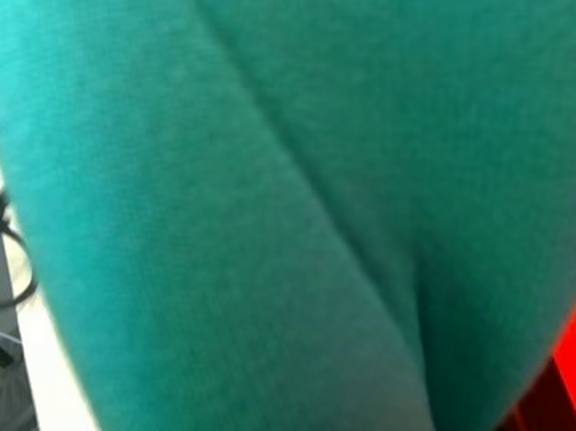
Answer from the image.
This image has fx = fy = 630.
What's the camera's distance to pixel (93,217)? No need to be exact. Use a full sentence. The photo places pixel (93,217) at a depth of 2in.
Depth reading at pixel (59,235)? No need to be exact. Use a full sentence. Measured from the camera, pixel (59,235) is 2in away.
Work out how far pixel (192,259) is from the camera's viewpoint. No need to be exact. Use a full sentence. Pixel (192,259) sits 2in from the camera.
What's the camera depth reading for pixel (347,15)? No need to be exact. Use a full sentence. The estimated depth of pixel (347,15) from the camera is 2in.
